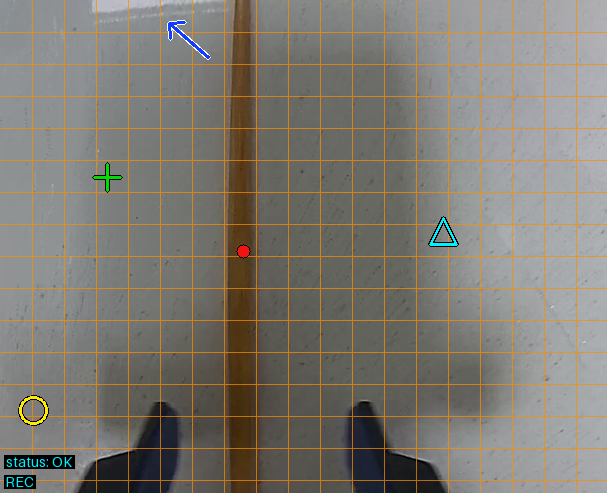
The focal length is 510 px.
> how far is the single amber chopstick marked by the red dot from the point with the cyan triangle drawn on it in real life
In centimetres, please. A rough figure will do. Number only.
6
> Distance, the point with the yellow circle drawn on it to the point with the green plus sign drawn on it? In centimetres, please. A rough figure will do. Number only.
7
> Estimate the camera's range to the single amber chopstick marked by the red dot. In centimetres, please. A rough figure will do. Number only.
14
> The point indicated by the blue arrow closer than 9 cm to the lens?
No.
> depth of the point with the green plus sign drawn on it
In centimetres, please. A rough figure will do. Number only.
14
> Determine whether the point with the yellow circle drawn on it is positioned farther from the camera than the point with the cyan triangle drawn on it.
No.
